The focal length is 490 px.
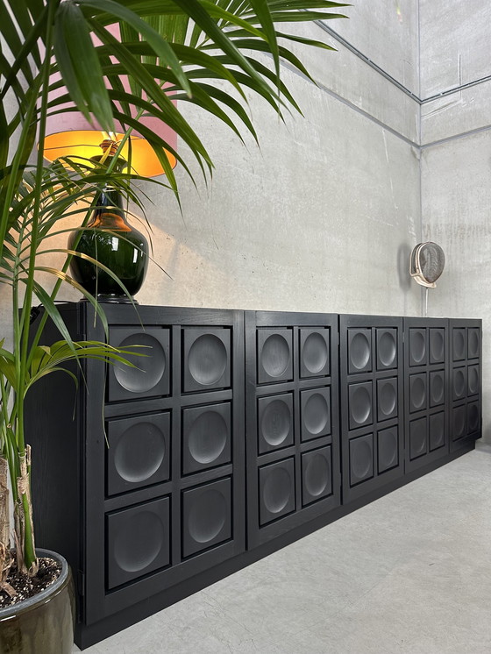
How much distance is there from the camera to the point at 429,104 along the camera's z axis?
4016 millimetres

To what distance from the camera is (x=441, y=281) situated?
3.96m

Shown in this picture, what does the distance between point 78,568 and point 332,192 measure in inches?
100

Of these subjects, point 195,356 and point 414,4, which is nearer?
point 195,356

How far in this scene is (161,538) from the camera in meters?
1.48

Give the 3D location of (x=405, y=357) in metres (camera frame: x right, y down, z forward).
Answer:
(0.90, 0.17, 2.72)

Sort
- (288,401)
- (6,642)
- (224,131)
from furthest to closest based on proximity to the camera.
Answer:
(224,131)
(288,401)
(6,642)

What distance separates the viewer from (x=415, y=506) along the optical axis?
7.87ft

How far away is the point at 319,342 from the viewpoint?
213 centimetres

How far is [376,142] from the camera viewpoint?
11.5 ft

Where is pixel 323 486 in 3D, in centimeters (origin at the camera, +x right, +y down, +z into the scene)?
(34, 69, 211)

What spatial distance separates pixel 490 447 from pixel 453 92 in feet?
9.15

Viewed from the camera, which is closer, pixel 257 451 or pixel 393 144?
pixel 257 451

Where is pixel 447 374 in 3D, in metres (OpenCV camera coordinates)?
(1.30, 0.31, 3.13)

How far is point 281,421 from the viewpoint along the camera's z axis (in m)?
1.93

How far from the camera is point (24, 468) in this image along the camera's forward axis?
101 centimetres

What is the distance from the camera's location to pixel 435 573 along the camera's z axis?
1.75m

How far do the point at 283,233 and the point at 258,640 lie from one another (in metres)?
1.98

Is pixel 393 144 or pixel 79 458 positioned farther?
pixel 393 144

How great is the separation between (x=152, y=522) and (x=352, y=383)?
1.19 meters

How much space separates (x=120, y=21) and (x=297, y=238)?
214 centimetres

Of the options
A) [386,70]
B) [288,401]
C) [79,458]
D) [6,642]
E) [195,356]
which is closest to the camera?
[6,642]

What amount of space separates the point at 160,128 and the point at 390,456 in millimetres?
1943
